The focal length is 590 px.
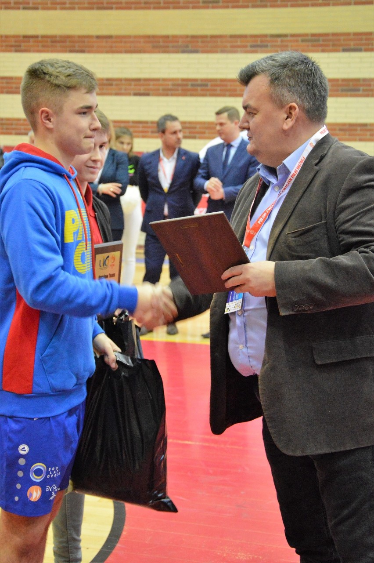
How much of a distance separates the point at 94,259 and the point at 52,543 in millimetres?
1403

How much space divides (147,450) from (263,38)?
32.6 ft

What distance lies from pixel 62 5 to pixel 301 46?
14.9 ft

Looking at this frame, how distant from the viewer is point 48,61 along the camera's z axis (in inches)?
67.2

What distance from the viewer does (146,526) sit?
278 cm

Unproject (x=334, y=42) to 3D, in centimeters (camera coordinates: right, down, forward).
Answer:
(257, -415, 1023)

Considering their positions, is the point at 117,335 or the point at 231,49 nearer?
the point at 117,335

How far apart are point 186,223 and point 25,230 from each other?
17.1 inches

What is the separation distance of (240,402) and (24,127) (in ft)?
34.4

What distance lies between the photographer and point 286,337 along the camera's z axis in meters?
1.77

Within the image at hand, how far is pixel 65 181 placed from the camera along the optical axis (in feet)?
5.48

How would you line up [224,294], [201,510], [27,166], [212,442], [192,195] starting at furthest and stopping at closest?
[192,195] > [212,442] > [201,510] > [224,294] > [27,166]

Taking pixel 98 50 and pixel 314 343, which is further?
pixel 98 50

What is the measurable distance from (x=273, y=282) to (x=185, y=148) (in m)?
9.63

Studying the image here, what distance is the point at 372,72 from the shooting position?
10188mm

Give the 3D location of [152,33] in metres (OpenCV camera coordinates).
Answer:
(-0.62, -4.54, 10.78)

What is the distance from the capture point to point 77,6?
11.0 meters

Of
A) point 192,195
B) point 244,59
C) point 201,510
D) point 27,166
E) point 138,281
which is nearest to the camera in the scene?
point 27,166

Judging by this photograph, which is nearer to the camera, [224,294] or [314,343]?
[314,343]

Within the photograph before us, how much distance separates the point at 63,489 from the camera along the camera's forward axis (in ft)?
5.82

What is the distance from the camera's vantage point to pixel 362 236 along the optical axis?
166 cm

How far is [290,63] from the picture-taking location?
6.11 ft

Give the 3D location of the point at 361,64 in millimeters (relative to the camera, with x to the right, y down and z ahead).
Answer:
(3026, -3761, 10195)
